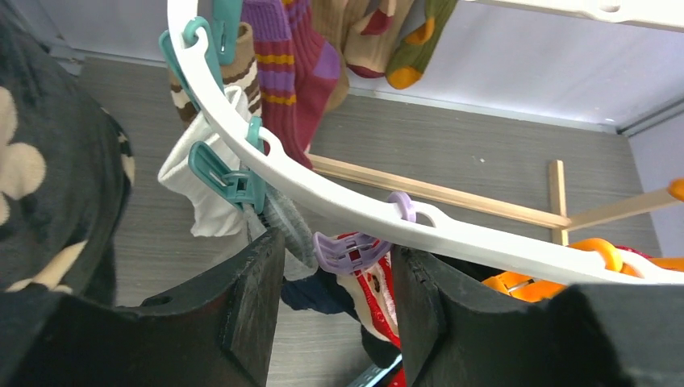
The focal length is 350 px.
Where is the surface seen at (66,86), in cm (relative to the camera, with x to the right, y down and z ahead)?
(-27.5, -10.9, 34.4)

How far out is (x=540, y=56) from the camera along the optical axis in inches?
23.27

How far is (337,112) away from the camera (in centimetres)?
63.8

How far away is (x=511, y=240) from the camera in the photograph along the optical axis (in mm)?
108

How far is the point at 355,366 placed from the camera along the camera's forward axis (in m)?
0.503

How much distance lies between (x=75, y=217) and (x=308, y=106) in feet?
0.929

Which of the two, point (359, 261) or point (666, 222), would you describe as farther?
point (666, 222)

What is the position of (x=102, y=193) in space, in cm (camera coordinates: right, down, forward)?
(-27.3, -0.3, 39.4)

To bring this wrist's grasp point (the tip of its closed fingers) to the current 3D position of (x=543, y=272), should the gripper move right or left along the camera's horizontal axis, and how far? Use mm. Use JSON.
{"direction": "right", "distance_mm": 64}

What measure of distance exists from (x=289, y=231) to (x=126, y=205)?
44.5 centimetres

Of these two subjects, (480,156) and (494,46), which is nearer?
(494,46)

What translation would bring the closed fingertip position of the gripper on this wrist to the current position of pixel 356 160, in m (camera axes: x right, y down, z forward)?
(0.027, -0.081, 0.465)

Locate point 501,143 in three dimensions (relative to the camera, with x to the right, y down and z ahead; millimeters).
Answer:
(323, -107, 704)

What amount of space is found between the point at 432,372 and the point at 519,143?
2.429ft

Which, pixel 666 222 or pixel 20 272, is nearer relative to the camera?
pixel 20 272

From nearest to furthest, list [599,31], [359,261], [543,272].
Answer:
[543,272] → [359,261] → [599,31]

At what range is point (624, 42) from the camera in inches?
21.99

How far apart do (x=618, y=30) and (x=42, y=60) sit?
29.57 inches

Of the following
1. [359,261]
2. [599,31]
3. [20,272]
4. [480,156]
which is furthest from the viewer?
[480,156]

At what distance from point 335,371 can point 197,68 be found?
1.566 ft

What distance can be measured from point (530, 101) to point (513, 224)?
268 mm

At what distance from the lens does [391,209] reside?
4.43 inches

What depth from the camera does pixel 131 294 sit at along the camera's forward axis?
1.536 feet

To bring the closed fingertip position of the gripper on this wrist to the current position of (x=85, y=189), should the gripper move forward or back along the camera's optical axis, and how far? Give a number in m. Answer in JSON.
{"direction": "forward", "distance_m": 0.191}

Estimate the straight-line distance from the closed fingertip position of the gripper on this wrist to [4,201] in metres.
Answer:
0.258

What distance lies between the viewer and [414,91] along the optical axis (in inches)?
26.74

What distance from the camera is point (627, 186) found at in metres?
0.748
